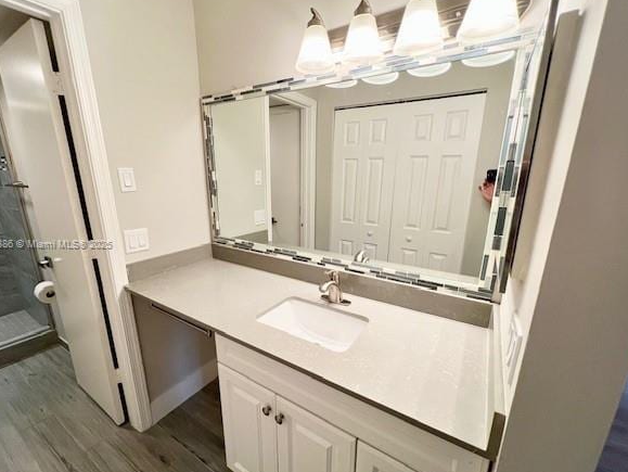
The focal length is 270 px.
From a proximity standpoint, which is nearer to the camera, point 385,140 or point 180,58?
point 385,140

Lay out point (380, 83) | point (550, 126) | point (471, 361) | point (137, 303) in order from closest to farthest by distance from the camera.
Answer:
1. point (550, 126)
2. point (471, 361)
3. point (380, 83)
4. point (137, 303)

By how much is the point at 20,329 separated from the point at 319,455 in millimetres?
2995

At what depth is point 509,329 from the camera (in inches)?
27.5

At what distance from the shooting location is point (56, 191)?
1293mm

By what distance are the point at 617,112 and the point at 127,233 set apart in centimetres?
164

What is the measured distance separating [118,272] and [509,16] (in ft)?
5.81

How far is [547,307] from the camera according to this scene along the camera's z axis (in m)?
0.45

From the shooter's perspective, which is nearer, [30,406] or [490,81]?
[490,81]

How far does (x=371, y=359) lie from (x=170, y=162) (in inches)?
55.0

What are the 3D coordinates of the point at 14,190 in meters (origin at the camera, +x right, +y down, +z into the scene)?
(-2.35, -0.35, 2.11)

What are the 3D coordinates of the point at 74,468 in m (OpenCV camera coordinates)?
(-1.17, 1.14, 1.28)

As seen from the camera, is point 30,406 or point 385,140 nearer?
point 385,140

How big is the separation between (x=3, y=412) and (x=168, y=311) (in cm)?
150

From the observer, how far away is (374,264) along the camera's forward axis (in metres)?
1.26

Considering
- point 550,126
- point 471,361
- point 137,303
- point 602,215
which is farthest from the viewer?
point 137,303

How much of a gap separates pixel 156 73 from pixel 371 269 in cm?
143

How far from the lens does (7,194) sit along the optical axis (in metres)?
2.27

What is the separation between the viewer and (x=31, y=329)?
2.31 metres

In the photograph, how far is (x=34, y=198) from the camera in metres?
1.50

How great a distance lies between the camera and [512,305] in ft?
2.39

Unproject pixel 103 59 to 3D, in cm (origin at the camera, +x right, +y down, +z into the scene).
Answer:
(-91, -76, 119)

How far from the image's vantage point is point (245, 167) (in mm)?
1691
